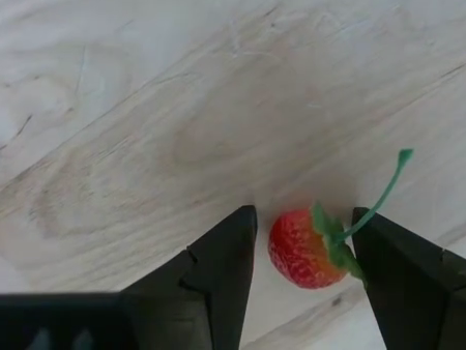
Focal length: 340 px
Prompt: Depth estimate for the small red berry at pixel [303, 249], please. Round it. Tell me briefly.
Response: Depth: 4 inches.

